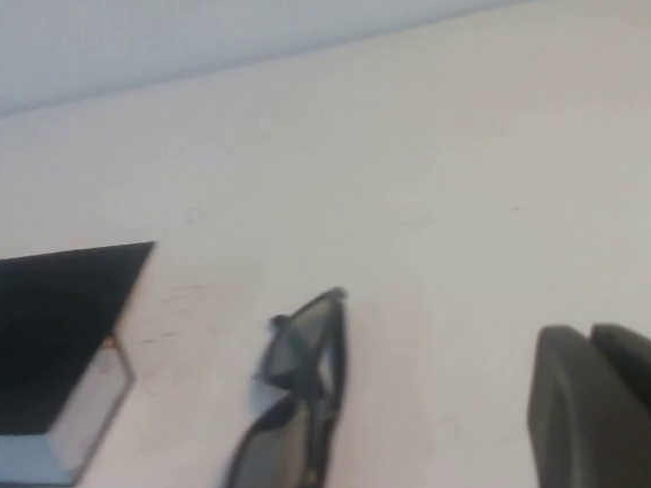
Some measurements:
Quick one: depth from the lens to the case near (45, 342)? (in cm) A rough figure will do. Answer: 35 cm.
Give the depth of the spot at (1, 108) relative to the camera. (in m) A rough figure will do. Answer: 0.78 m.
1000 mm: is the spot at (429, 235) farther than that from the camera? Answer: No.
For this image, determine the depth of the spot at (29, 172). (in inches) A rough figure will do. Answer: 26 in.
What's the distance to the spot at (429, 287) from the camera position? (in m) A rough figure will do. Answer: 0.38 m.
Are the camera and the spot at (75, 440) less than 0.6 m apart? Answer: Yes.
